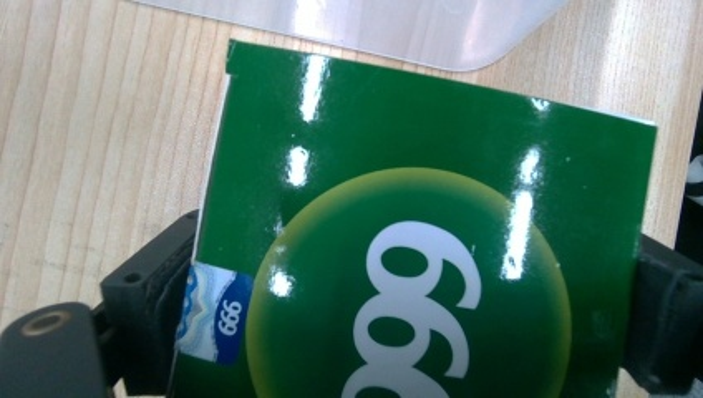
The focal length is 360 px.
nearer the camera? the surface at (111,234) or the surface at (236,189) the surface at (236,189)
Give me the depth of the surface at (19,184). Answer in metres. ~0.133 metres
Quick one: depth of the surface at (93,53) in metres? ~0.134 metres
